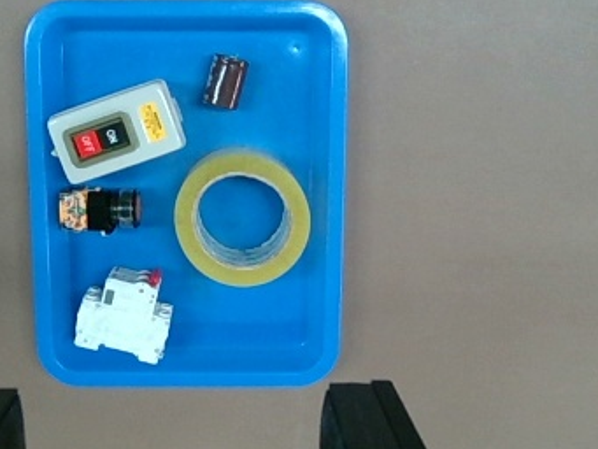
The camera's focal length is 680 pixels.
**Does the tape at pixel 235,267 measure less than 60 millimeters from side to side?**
No.

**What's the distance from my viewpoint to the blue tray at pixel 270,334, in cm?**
62.2 centimeters.

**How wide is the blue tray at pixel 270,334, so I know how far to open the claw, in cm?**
26.2 centimeters.

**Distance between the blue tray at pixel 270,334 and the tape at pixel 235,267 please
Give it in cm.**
9.5 centimeters.

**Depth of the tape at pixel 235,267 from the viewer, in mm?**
567 millimeters.

